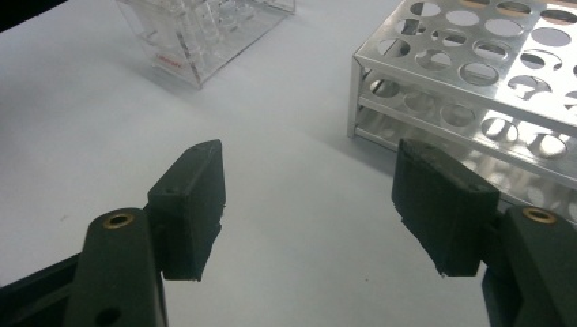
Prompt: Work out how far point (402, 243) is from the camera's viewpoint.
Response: about 0.179 m

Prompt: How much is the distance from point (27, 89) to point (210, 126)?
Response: about 0.217 m

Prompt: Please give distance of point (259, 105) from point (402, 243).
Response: about 0.160 m

